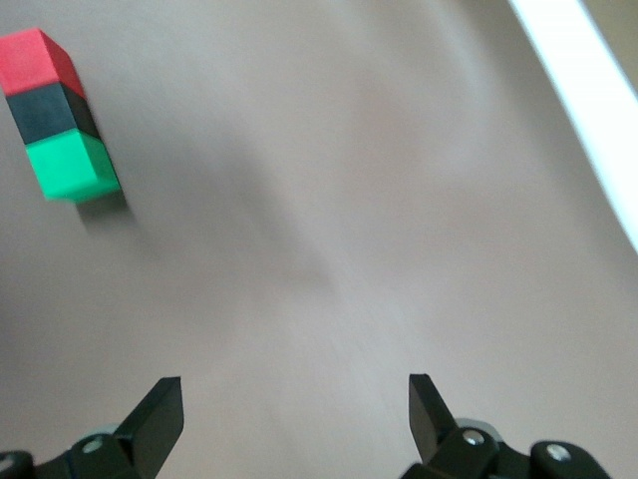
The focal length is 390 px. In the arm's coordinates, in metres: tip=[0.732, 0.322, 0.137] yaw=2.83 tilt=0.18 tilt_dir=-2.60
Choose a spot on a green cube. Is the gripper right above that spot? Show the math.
Green cube: pixel (72, 165)
Spot straight below the gripper: (285, 322)
Gap right in the picture ~ -0.131 m
Gap up in the picture ~ 0.109 m
Picture right, in the arm's axes = (cos(yaw), sin(yaw)) = (cos(2.83), sin(2.83)) = (-0.952, 0.307)
Picture up, in the arm's axes = (-sin(yaw), cos(yaw)) = (-0.307, -0.952)
Move = gap right * picture right + gap up * picture up = -0.131 * (-0.952, 0.307) + 0.109 * (-0.307, -0.952) = (0.091, -0.144) m
New position = tip + move = (0.732, 0.322) + (0.091, -0.144) = (0.823, 0.178) m
Length of the move = sqrt(0.091**2 + (-0.144)**2) = 0.170 m
Lined up (within 0.02 m)? 0.170 >= 0.02, so no
